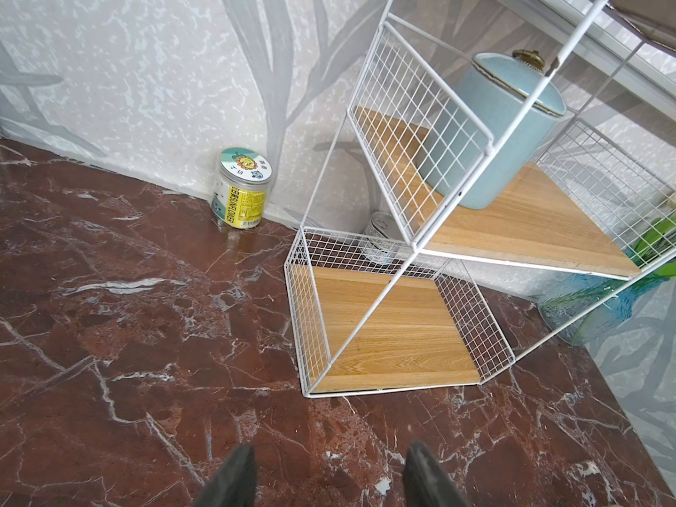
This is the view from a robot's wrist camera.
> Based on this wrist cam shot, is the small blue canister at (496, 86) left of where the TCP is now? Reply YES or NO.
NO
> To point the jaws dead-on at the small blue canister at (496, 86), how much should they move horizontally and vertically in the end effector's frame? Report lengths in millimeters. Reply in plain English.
Aligning the claw with the small blue canister at (496, 86) in the gripper's own frame takes 115 millimeters right and 101 millimeters up.
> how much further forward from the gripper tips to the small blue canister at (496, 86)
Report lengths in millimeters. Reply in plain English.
Only counting the approach direction, the small blue canister at (496, 86) is forward of the fingertip plane by 188 millimeters.
